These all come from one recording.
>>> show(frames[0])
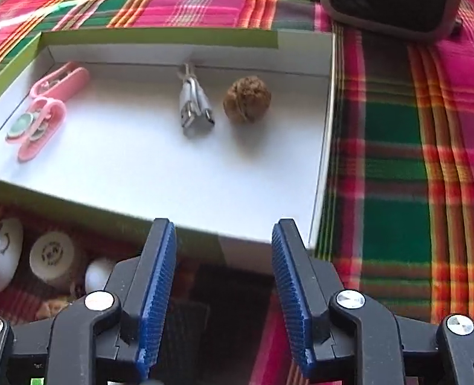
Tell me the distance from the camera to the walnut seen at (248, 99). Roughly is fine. 21 cm
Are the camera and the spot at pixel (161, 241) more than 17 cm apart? No
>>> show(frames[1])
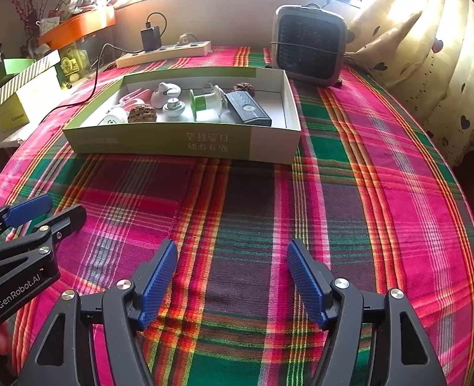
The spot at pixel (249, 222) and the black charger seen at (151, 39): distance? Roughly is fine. 52 cm
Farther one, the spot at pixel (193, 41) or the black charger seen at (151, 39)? The spot at pixel (193, 41)
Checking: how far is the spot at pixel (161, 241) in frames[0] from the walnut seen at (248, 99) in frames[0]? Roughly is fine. 12 cm
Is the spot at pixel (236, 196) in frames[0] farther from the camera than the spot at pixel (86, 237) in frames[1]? Yes
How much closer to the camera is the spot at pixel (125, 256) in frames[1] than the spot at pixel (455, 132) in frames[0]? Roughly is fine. 9 cm
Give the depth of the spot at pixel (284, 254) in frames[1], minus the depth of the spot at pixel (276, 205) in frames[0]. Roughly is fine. -7 cm
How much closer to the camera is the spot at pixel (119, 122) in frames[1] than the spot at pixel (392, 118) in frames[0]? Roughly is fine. 3 cm
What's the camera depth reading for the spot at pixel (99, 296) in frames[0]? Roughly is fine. 8 cm
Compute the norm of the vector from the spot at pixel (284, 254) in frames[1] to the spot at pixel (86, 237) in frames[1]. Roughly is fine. 15 cm
